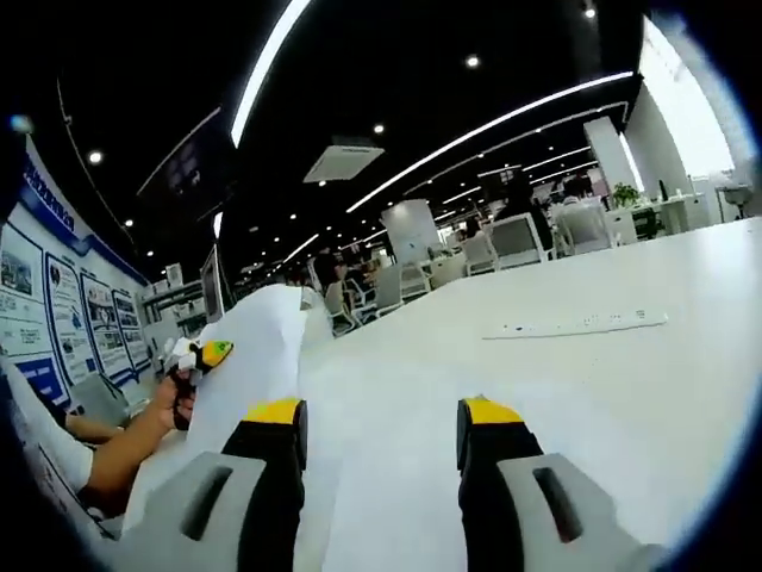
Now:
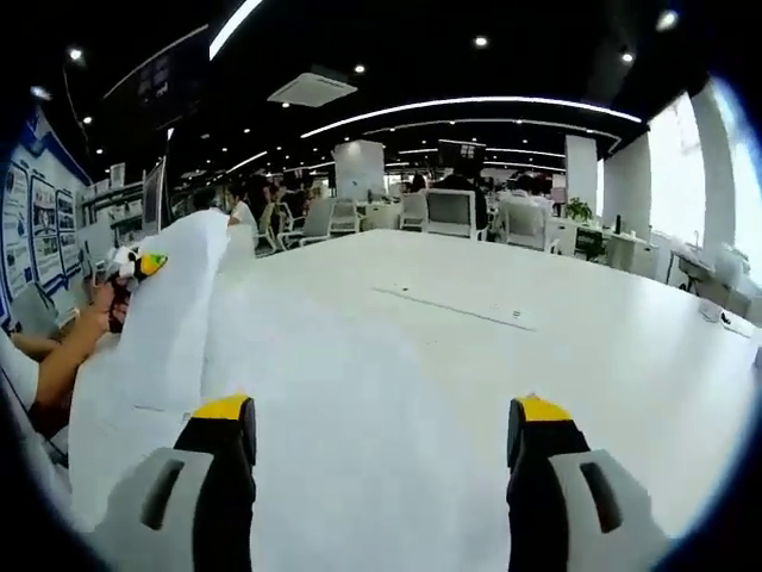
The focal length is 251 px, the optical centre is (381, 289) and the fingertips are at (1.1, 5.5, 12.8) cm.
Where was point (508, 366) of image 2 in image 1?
[662, 371]
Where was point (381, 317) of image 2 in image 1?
[506, 366]
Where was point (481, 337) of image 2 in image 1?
[621, 352]
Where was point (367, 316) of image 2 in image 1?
[489, 369]
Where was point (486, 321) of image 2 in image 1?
[613, 333]
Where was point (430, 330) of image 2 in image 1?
[567, 364]
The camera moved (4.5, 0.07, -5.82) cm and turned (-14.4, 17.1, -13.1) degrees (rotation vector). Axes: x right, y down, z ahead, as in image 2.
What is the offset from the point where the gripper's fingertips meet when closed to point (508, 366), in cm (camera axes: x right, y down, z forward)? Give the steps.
In image 1: (662, 371)
Lens distortion: too large to triangulate
Depth by eye ≈ 24.1 cm
Right of the camera ≈ 14.0 cm
Down from the camera ≈ 8.5 cm
Offset = (right, down, depth) − fingertips = (14.0, 8.5, 24.1) − (1.1, 5.5, 12.8) = (12.9, 3.0, 11.3) cm
Between the fingers? no
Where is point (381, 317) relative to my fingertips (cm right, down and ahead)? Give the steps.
In image 1: (506, 366)
Lens distortion: too large to triangulate
Depth by eye ≈ 36.1 cm
Right of the camera = (x − centre x) × depth ÷ focal length = (381 − 381) × 36.1 ÷ 251 = 0.0 cm
Down from the camera = (y − centre y) × depth ÷ focal length = (317 − 289) × 36.1 ÷ 251 = 4.0 cm
Offset = (right, down, depth) − fingertips = (0.0, 4.0, 36.1) − (1.1, 5.5, 12.8) = (-1.1, -1.5, 23.3) cm
Between the fingers? no
